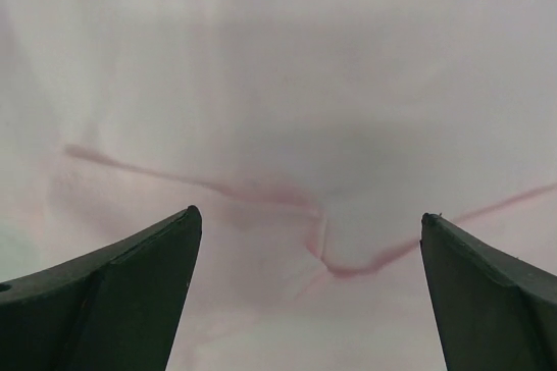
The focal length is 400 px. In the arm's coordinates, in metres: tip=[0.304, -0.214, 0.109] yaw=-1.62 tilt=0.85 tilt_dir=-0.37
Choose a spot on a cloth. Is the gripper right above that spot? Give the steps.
Cloth: at (322, 86)
Going straight down, the gripper lands at: (261, 188)
Offset right in the image ≈ 0.037 m
Offset up in the image ≈ 0.062 m
Image right, in the arm's axes = (cos(yaw), sin(yaw)) = (cos(-1.62), sin(-1.62)) = (-0.049, -0.999)
Image up, in the arm's axes = (-sin(yaw), cos(yaw)) = (0.999, -0.049)
Move = offset right * image right + offset up * image up = 0.037 * (-0.049, -0.999) + 0.062 * (0.999, -0.049) = (0.060, -0.040) m
Goal = tip + move = (0.304, -0.214) + (0.060, -0.040) = (0.364, -0.254) m
Distance to move = sqrt(0.060^2 + (-0.040)^2) = 0.072 m
Lined up (within 0.02 m)? 0.072 >= 0.02, so no
